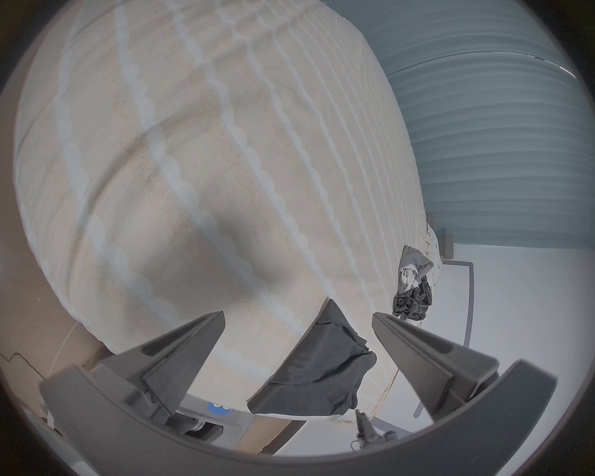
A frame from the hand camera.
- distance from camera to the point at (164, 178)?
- 104 mm.
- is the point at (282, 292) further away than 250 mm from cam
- No.
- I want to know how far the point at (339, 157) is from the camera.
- 260 mm.
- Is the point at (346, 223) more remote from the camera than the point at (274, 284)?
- Yes.
